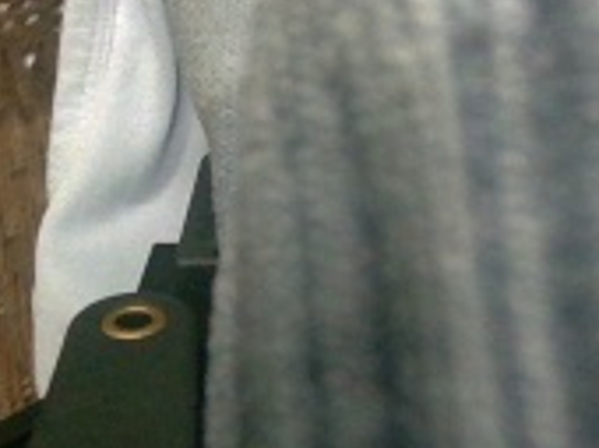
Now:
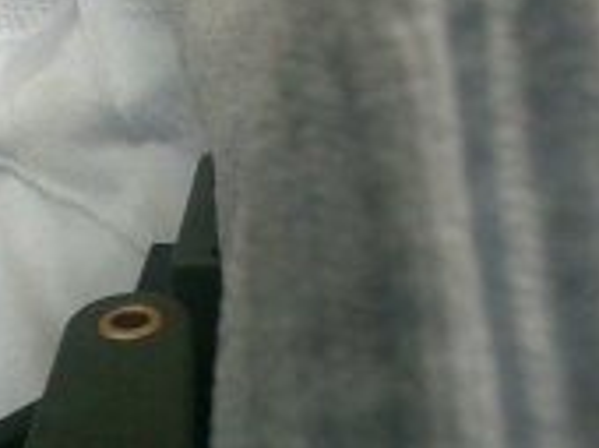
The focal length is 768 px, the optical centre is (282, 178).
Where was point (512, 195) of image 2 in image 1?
moved
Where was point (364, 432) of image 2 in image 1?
moved
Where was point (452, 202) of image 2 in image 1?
moved
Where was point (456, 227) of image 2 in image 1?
moved
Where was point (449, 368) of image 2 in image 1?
moved
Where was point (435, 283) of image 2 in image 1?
moved
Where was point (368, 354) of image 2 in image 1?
moved
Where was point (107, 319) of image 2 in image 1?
on the gripper
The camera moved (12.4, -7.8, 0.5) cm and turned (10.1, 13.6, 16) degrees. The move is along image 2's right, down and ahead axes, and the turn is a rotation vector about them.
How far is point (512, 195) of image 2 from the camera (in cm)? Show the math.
Same point in image 1: it moved, so can't triangulate
Depth ≈ 6.2 cm
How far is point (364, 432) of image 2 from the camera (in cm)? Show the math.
Same point in image 1: it moved, so can't triangulate
Depth ≈ 6.5 cm
